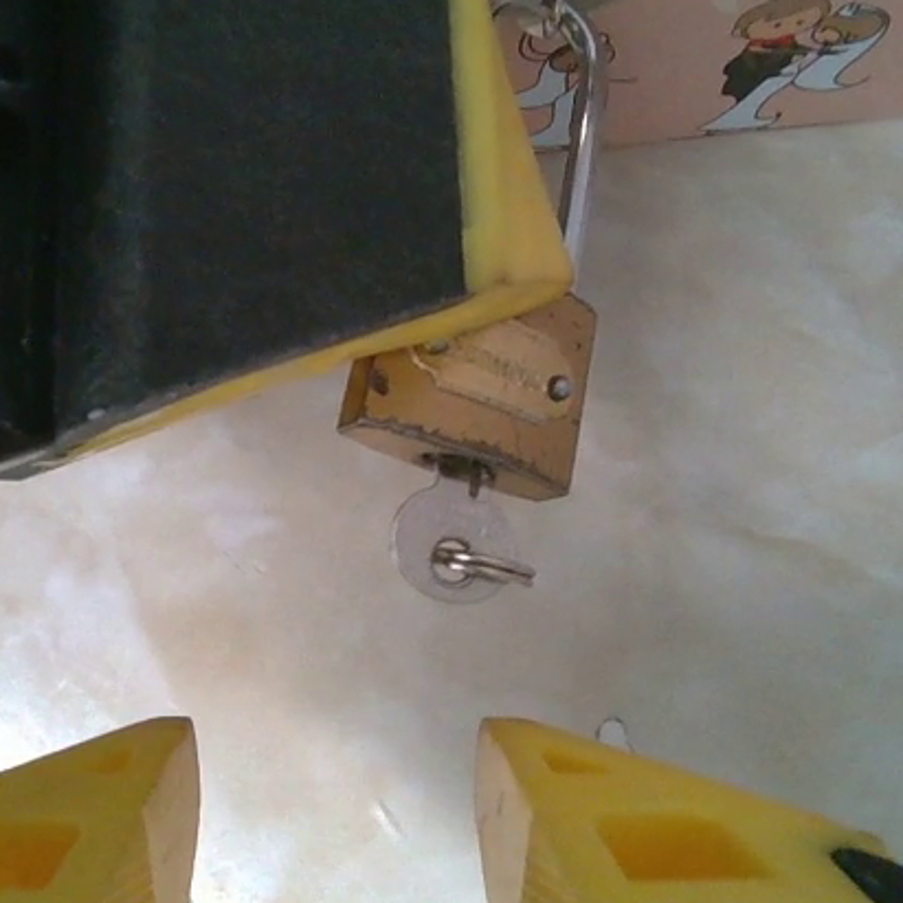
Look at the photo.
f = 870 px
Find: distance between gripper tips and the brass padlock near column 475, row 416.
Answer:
41 millimetres.
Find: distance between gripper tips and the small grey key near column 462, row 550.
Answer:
30 millimetres.
